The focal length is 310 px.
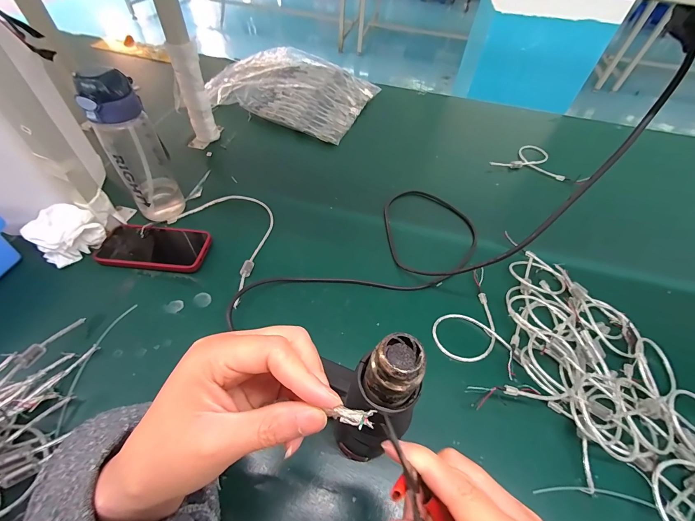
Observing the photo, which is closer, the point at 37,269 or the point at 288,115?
the point at 37,269

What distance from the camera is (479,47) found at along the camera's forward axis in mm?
1497

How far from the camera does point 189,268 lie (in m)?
0.49

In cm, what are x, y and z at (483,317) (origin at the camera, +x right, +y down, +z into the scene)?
(21.4, 8.9, 49.0)

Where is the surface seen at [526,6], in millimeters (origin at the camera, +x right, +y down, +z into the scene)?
(731, -1039, 1267)

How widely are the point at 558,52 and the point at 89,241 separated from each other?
72.72 inches

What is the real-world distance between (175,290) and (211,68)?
0.93 metres

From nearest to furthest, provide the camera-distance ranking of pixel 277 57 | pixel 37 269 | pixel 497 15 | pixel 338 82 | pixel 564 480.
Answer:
pixel 564 480
pixel 37 269
pixel 338 82
pixel 277 57
pixel 497 15

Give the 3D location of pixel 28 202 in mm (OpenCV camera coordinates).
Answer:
(-526, -96, 511)

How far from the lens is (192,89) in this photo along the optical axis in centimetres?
64.3

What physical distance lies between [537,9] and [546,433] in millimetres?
1606

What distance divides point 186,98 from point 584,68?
167.9cm

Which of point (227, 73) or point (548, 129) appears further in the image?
point (548, 129)

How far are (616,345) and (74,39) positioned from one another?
65.95 inches

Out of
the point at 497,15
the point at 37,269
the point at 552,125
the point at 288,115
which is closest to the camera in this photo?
the point at 37,269

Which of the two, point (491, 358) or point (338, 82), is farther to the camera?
point (338, 82)

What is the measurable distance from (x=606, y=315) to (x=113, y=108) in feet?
2.59

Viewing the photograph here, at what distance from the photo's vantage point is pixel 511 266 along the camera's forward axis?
54.5 centimetres

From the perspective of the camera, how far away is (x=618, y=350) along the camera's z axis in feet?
1.50

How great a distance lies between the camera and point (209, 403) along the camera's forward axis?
154 millimetres

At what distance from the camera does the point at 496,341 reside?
460mm

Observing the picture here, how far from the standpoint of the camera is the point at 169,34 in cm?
56.8

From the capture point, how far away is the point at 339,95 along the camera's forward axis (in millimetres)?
814
